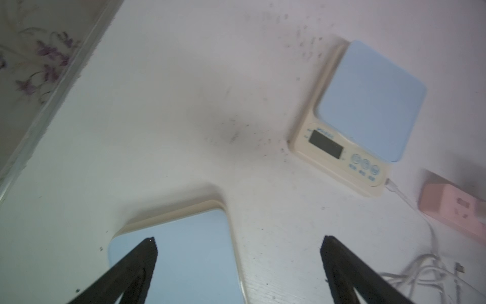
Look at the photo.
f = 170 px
Question: If the end effector should aim straight at the electronic scale at pixel (360, 110), what in-plane move is needed? I need it in centimetres.
Answer: Approximately 16.0cm to the right and 3.0cm up.

Question: What distance separates the electronic scale at pixel (360, 110) from the camera? I need it in centimetres.
Answer: 22.6cm, roughly.

